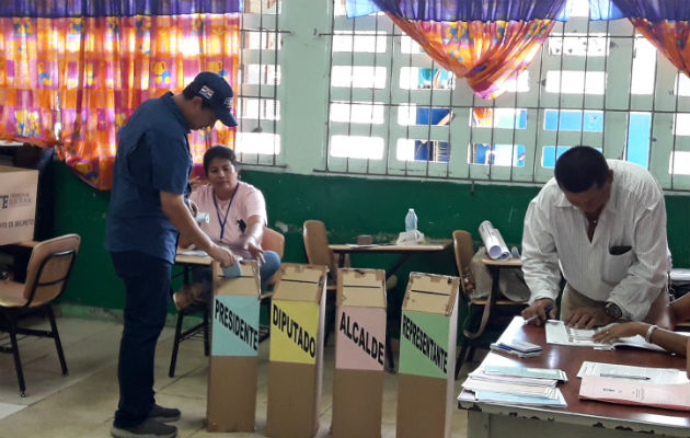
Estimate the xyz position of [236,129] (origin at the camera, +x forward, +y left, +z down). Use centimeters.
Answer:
(620, 77, -63)

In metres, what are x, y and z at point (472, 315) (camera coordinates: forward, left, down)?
(5.71, -0.83, 0.63)

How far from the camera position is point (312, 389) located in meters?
4.07

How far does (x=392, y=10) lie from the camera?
5680 mm

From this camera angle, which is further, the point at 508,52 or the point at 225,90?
the point at 508,52

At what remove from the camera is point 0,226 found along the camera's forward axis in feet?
18.2

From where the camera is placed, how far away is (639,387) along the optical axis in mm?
2498

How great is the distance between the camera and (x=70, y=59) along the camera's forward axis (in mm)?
6418

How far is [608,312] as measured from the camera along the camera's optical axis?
345cm

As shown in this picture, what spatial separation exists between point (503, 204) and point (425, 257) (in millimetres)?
640

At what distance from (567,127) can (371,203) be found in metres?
1.39

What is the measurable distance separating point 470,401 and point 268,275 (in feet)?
10.0

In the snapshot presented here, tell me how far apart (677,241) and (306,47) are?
2764mm

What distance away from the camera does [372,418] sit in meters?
4.05

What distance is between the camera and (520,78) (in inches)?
225

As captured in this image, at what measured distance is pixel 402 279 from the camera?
601 cm

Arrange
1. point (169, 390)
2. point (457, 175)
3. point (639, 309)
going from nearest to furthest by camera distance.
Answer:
point (639, 309) < point (169, 390) < point (457, 175)

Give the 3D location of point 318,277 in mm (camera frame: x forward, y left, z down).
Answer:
(4148, 127, 277)

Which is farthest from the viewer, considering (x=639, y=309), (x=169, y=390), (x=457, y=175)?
(x=457, y=175)

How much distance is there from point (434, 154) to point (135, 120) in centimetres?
254

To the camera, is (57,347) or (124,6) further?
(124,6)

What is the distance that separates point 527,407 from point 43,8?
5.35 meters
